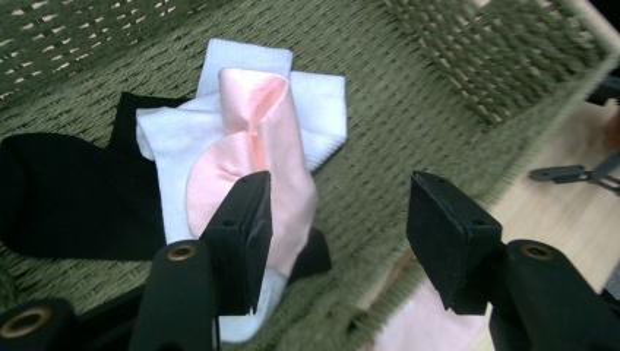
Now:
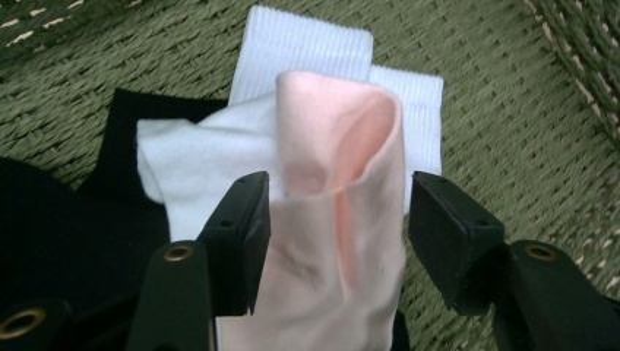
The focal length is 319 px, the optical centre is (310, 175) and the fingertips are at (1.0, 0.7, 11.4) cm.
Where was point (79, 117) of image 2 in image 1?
[98, 114]
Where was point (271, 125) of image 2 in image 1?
[219, 106]
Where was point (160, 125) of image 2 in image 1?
[150, 109]
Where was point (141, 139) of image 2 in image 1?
[138, 117]
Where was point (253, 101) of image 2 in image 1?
[209, 94]
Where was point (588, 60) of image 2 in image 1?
[450, 60]
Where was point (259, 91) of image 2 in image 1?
[216, 90]
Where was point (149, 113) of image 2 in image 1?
[144, 105]
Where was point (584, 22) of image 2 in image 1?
[439, 35]
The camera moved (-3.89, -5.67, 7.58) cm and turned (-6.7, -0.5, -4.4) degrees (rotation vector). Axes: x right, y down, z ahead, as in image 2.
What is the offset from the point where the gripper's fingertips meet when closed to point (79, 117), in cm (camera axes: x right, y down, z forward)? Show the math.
In image 1: (98, 114)
Lens distortion: small
With the camera's turn undone = (98, 114) rotated by (6.7, 0.5, 4.4) degrees = (102, 58)
Disparity in y = 58 - 117 = -59 px
Pixels from centre = 58 - 175 = -117 px
Depth = (focal length × move down - pixels from centre × move ahead) / disparity = (319 × (-5.67) - (-117) × 7.58) / (-59) = (-1808.73 - (-886.86)) / (-59) = -921.87 / (-59) = 15.6 cm
Right of the camera = (x - centre x) × depth / focal length = (79 - 310) × 15.6 / 319 = -11.3 cm
Down from the camera = (y - centre y) × depth / focal length = (117 - 175) × 15.6 / 319 = -2.8 cm
From the fingertips = (right, down, depth) - fingertips = (-11.3, -2.8, 15.6) - (1.0, 0.7, 11.4) = (-12.3, -3.5, 4.2) cm
Is that point where the fingertips would close? no
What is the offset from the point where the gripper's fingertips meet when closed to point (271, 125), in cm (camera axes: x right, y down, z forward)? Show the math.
In image 1: (219, 106)
Lens distortion: small
With the camera's turn undone = (219, 106) rotated by (6.7, 0.5, 4.4) degrees = (226, 59)
Disparity in y = 59 - 125 = -66 px
Pixels from centre = 59 - 175 = -116 px
Depth = (focal length × move down - pixels from centre × move ahead) / disparity = (319 × (-5.67) - (-116) × 7.58) / (-66) = (-1808.73 - (-879.28)) / (-66) = -929.45 / (-66) = 14.1 cm
Right of the camera = (x - centre x) × depth / focal length = (271 - 310) × 14.1 / 319 = -1.7 cm
Down from the camera = (y - centre y) × depth / focal length = (125 - 175) × 14.1 / 319 = -2.2 cm
From the fingertips = (right, down, depth) - fingertips = (-1.7, -2.2, 14.1) - (1.0, 0.7, 11.4) = (-2.7, -2.9, 2.7) cm
Is that point where the fingertips would close? no
